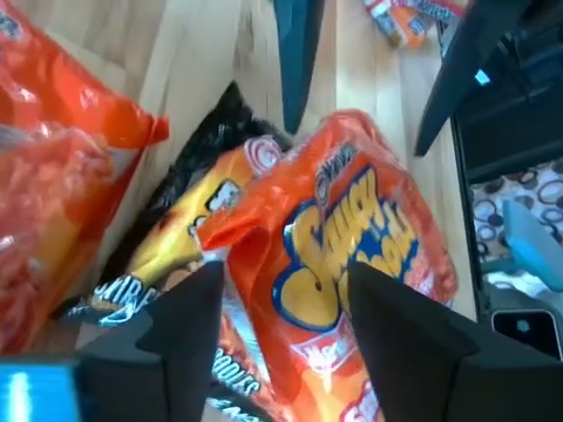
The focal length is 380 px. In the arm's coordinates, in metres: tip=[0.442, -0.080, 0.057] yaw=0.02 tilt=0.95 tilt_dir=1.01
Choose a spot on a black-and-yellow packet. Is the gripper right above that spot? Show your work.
Black-and-yellow packet: at (185, 229)
Where the gripper would land: (288, 281)
Gap right in the image ≈ -0.023 m
Gap up in the image ≈ 0.017 m
Image right, in the arm's axes = (cos(yaw), sin(yaw)) = (cos(0.02), sin(0.02)) = (1.000, 0.020)
Image up, in the arm's axes = (-sin(yaw), cos(yaw)) = (-0.020, 1.000)
Move = gap right · image right + gap up · image up = -0.023 · (1.000, 0.020) + 0.017 · (-0.020, 1.000) = (-0.023, 0.017) m
New position = tip + move = (0.442, -0.080) + (-0.023, 0.017) = (0.419, -0.063) m
Distance to move = √((-0.023)² + 0.017²) = 0.029 m
Lined up (within 0.02 m)? 0.029 ≥ 0.02, so no
